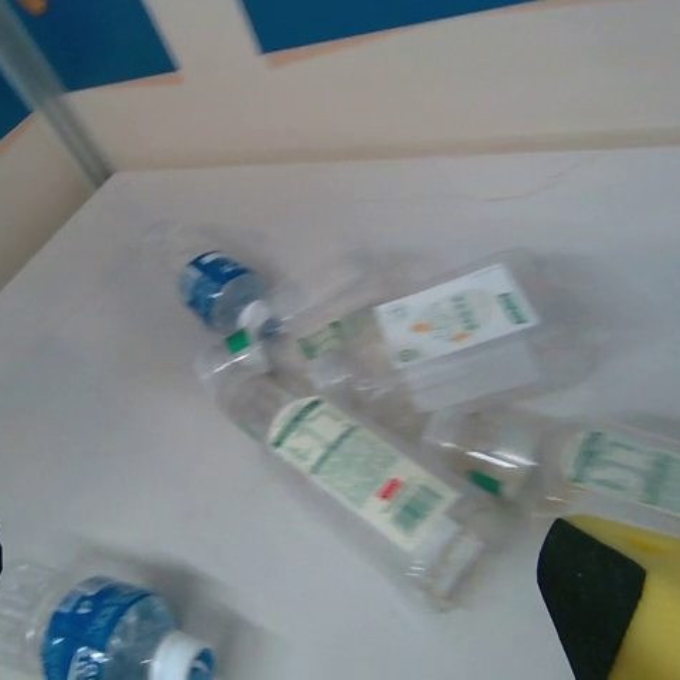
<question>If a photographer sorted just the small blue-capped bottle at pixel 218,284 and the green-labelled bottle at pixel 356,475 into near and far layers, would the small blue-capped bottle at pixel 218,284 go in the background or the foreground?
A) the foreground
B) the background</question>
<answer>B</answer>
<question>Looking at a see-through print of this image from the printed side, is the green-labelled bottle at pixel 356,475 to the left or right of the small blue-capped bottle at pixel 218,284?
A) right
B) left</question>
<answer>A</answer>
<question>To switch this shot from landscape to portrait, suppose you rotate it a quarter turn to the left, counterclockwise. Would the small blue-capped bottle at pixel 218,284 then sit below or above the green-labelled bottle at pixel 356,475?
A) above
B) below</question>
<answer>B</answer>
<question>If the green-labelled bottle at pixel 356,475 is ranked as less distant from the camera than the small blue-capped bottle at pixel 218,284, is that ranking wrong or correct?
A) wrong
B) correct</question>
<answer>B</answer>
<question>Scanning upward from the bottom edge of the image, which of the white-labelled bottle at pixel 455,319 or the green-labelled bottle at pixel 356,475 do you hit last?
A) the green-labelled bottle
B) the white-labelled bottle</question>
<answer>B</answer>
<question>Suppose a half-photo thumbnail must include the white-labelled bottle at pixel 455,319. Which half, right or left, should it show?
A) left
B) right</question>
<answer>B</answer>
